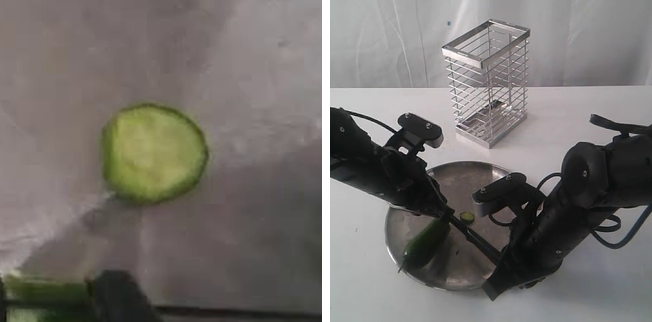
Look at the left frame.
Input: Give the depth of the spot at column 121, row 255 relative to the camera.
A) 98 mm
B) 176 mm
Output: B
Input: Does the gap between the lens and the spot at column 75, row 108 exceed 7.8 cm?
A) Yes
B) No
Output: A
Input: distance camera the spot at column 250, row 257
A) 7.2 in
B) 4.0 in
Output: A
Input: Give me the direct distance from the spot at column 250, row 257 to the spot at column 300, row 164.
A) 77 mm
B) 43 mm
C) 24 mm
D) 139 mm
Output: C
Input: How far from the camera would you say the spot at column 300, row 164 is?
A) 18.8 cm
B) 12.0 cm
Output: A
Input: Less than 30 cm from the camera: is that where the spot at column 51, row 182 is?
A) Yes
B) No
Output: A
